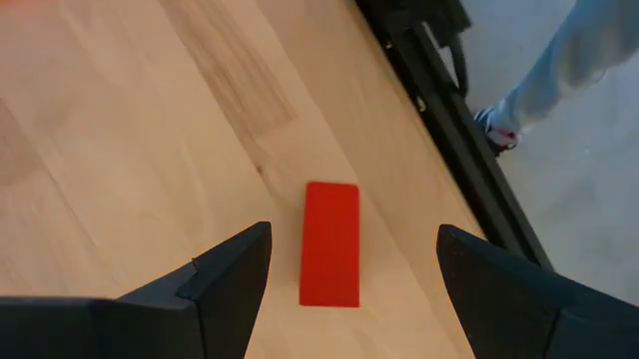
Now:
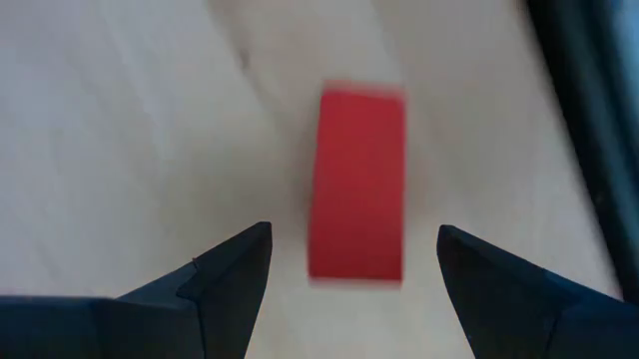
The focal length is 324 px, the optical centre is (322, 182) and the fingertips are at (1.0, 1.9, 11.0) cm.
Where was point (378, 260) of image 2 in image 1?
[345, 291]
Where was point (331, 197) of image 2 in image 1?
[312, 251]
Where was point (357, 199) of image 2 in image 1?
[328, 252]
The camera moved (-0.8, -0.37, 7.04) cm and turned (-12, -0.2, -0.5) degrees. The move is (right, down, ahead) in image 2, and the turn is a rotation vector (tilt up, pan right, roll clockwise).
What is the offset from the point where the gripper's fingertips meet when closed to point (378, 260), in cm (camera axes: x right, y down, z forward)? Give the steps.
Match in image 1: (345, 291)
Lens distortion: small
Corrected for the turn = (345, 291) rotated by (12, 0.2, 0.5) degrees = (344, 220)
Shift in y = 220 − 260 = -40 px
Pixels from centre = 220 − 182 = 38 px
Depth = (focal length × move down − pixels from centre × move ahead) / shift = (324 × (-0.37) − 38 × 7.04) / (-40) = (-119.88 − 267.52) / (-40) = -387.4 / (-40) = 9.7 cm
Right of the camera = (x − centre x) × depth / focal length = (378 − 322) × 9.7 / 324 = 1.7 cm
Down from the camera = (y − centre y) × depth / focal length = (260 − 182) × 9.7 / 324 = 2.3 cm
Offset = (right, down, depth) − fingertips = (1.7, 2.3, 9.7) − (1.0, 1.9, 11.0) = (0.7, 0.4, -1.3) cm
Is that point where the fingertips would close? yes
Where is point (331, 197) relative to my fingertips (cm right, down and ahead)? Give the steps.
Match in image 1: (312, 251)
Lens distortion: small
Corrected for the turn = (312, 251) rotated by (12, 0.2, 0.5) degrees = (313, 182)
Shift in x = 313 − 331 = -18 px
Pixels from centre = 313 − 322 = -9 px
Depth = (focal length × move right − pixels from centre × move ahead) / shift = (324 × (-0.8) − (-9) × 7.04) / (-18) = (-259.2 − (-63.36)) / (-18) = -195.84 / (-18) = 10.9 cm
Right of the camera = (x − centre x) × depth / focal length = (331 − 322) × 10.9 / 324 = 0.3 cm
Down from the camera = (y − centre y) × depth / focal length = (197 − 182) × 10.9 / 324 = 0.5 cm
Offset = (right, down, depth) − fingertips = (0.3, 0.5, 10.9) − (1.0, 1.9, 11.0) = (-0.7, -1.4, -0.1) cm
Is that point where the fingertips would close? maybe
